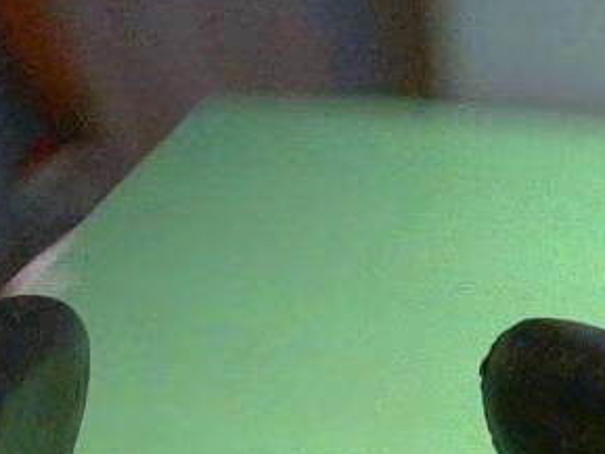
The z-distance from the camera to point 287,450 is 14.9 in.
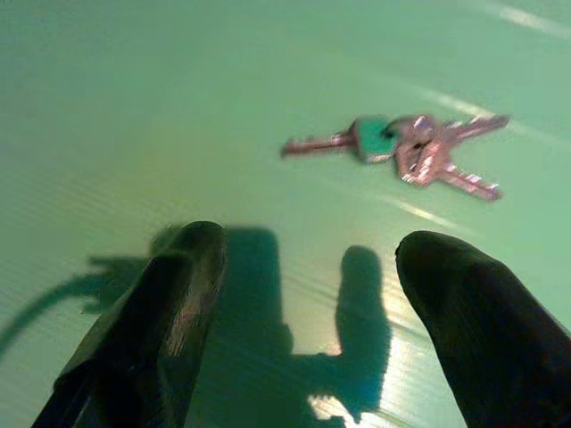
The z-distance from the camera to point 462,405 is 3.0 in.
